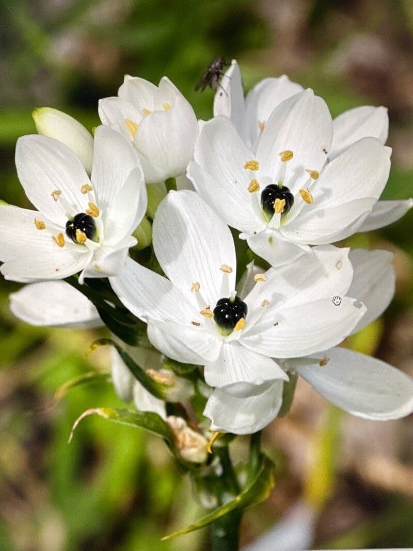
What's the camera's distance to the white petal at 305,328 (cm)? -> 15.8
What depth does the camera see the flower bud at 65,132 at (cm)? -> 16.1
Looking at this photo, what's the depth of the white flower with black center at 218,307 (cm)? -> 16.2
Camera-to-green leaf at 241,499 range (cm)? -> 16.4
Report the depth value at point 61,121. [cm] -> 16.0
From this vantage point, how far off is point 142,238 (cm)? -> 15.7
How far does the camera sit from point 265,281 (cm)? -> 16.3
